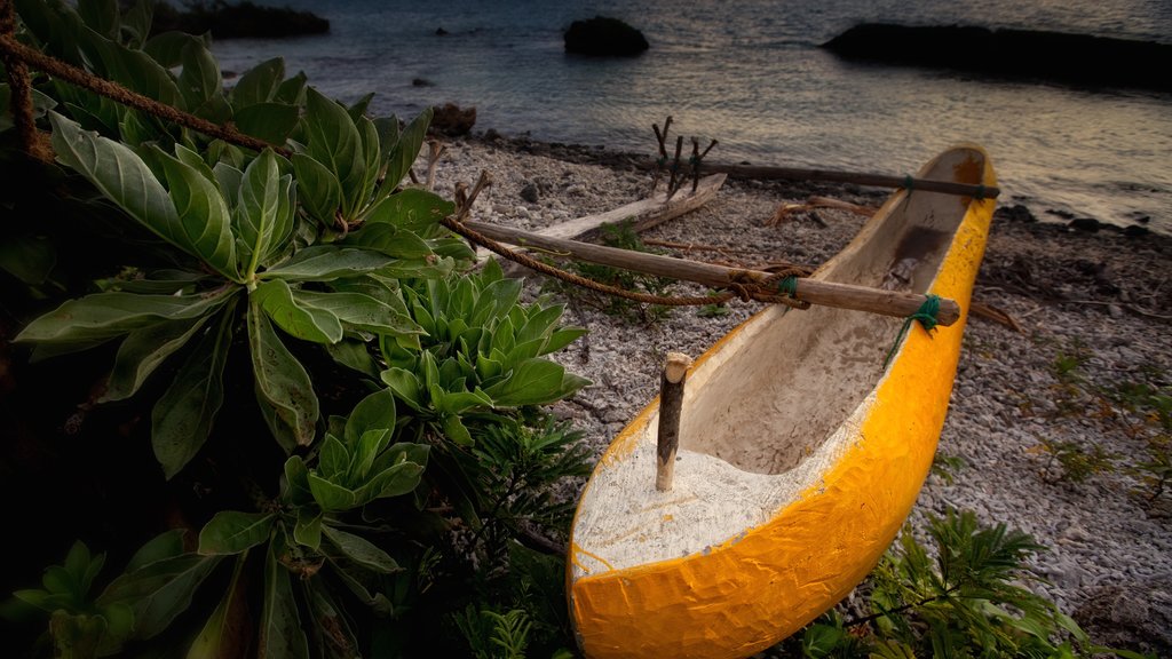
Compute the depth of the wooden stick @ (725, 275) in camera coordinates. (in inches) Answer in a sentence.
The wooden stick @ (725, 275) sits 66.5 in from the camera.
